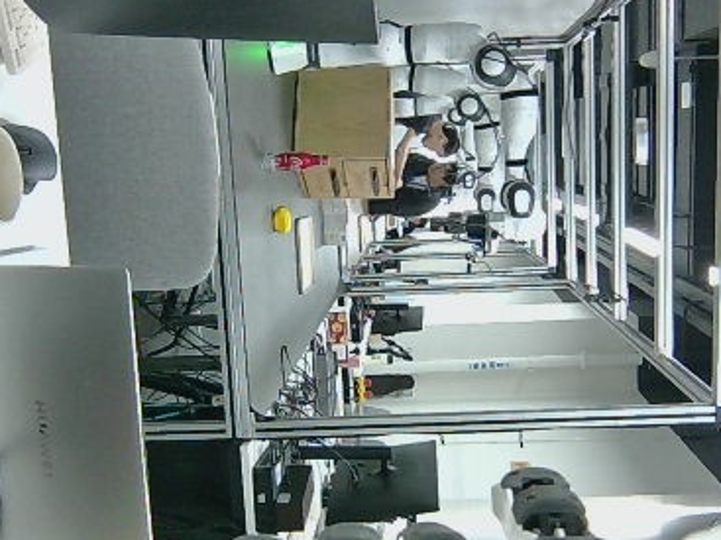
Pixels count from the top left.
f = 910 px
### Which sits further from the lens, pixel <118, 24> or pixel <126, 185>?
pixel <126, 185>

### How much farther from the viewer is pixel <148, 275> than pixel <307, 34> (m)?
0.426

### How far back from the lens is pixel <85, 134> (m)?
1.218

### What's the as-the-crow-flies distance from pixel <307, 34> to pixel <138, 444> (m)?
0.404

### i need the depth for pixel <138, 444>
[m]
0.844

